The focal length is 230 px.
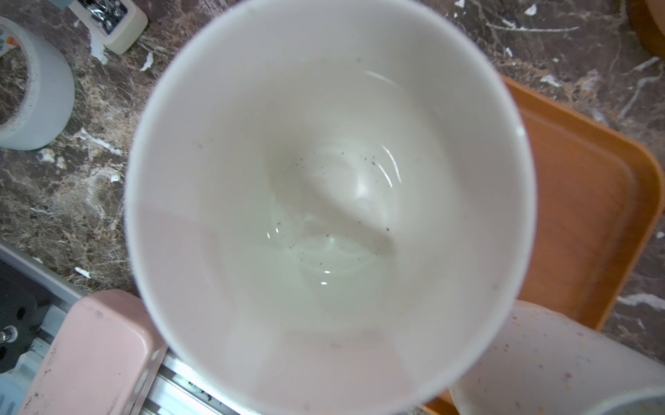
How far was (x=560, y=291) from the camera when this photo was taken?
6.71 inches

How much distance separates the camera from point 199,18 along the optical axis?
0.192 m

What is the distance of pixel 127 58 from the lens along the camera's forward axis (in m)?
0.195

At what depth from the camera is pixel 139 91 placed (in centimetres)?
19.5

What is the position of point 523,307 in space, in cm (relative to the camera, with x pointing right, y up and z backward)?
(12.0, -5.8, -14.4)

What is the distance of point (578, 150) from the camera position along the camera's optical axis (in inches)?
6.69

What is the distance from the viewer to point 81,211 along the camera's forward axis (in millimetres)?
198

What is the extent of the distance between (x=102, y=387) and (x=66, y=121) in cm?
20.0

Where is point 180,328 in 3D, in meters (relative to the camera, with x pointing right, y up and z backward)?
(-0.033, -0.025, -0.052)

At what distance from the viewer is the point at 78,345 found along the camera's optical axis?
0.539ft

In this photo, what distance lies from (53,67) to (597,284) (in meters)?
0.442

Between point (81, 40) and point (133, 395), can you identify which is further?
point (81, 40)

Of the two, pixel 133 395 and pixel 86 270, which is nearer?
pixel 133 395

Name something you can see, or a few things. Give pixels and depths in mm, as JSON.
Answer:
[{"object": "speckled white cup", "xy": [561, 359], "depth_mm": 99}]

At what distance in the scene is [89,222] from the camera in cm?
19.8

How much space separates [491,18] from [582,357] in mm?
211

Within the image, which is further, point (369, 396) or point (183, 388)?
point (183, 388)

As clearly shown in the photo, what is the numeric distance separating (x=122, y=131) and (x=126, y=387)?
183 millimetres
